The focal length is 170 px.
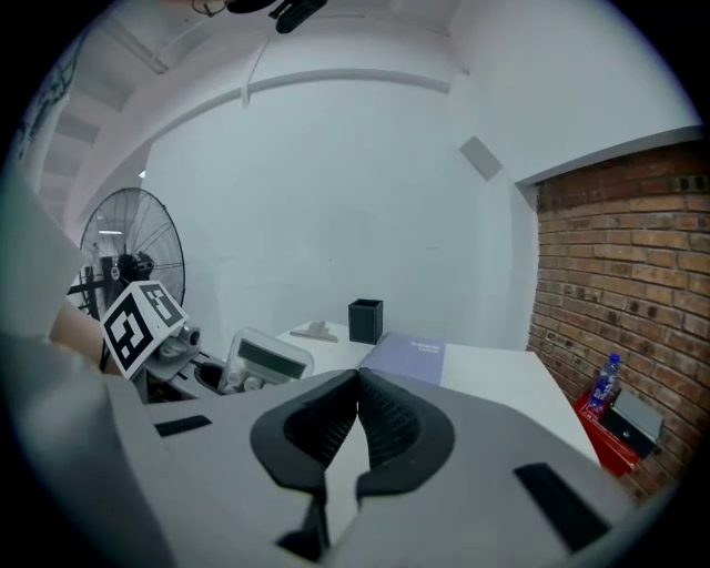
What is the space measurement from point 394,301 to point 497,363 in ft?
1.820

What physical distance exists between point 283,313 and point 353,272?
44.1 cm

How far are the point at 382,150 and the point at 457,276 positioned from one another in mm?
805

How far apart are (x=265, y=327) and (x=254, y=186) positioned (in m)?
0.797

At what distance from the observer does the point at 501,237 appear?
0.724 m

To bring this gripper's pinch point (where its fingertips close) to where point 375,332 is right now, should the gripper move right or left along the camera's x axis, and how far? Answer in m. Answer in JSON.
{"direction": "right", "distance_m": 0.069}

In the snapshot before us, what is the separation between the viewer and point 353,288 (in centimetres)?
84.9

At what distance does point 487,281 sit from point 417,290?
1.499ft

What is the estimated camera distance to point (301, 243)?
81.7cm

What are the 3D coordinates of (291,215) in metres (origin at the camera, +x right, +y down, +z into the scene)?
(-0.331, -0.352, 0.797)

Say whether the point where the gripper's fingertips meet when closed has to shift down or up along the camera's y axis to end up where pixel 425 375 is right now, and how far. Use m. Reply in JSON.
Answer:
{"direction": "down", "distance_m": 0.159}

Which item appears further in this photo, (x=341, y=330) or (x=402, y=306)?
(x=402, y=306)

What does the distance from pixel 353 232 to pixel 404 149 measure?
559 millimetres

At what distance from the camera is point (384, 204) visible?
0.796m

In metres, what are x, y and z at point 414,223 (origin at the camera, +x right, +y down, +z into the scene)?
(0.302, -0.312, 0.810)

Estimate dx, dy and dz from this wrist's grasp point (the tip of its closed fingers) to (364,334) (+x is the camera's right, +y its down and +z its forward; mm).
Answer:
(35, 107, 412)

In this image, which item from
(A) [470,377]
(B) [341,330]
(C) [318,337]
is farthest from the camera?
(B) [341,330]

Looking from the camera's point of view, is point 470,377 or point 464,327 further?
point 464,327

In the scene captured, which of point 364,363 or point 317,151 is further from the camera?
point 317,151

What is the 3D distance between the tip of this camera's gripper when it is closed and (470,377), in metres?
0.400

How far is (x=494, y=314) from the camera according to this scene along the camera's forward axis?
792mm

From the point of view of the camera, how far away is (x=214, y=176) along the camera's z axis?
0.746 m

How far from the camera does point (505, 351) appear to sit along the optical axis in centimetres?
40.1

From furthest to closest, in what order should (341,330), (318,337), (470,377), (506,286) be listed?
(506,286), (341,330), (318,337), (470,377)

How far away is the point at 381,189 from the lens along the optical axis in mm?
785

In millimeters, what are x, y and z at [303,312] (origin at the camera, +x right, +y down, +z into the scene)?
(-278, 151, 865)

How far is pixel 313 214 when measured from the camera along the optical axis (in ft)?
2.620
